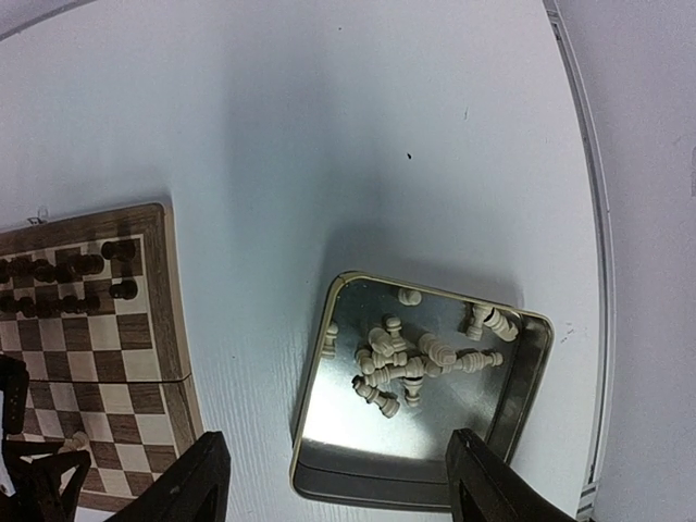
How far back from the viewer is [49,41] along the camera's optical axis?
28.3 centimetres

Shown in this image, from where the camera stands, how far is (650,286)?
28.8cm

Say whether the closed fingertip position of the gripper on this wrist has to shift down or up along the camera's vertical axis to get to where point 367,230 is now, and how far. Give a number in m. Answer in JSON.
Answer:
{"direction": "up", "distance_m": 0.078}

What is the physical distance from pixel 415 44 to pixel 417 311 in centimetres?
24.9

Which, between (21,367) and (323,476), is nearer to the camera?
(21,367)

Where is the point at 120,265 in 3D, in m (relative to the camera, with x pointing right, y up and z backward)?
(-0.179, -0.004, -0.269)

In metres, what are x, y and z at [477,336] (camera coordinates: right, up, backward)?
(0.116, -0.063, -0.296)

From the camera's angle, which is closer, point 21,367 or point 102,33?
point 21,367

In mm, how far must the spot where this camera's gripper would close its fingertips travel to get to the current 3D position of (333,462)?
246

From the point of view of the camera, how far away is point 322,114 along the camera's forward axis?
305 mm

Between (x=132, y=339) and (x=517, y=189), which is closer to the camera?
(x=132, y=339)

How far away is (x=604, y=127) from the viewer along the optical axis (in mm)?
315

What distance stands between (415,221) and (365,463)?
222 millimetres

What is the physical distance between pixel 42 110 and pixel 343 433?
0.44 m

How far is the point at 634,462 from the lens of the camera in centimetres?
29.5

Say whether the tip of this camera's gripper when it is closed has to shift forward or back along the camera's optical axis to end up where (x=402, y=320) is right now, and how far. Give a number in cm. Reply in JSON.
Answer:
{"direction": "forward", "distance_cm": 21.5}

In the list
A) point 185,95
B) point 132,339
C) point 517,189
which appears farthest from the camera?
point 517,189

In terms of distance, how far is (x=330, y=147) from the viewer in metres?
0.30

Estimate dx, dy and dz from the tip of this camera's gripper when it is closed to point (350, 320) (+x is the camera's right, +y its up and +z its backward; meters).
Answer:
(0.009, 0.004, -0.211)

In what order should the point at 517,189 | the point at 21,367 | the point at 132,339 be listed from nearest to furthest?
the point at 21,367 → the point at 132,339 → the point at 517,189

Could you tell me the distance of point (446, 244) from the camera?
0.31 metres

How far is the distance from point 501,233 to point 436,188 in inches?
2.88

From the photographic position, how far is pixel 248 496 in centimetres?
30.1

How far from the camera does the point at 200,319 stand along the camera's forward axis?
0.30 meters

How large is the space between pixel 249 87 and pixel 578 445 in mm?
500

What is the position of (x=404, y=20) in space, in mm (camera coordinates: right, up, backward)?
(62, 235, -310)
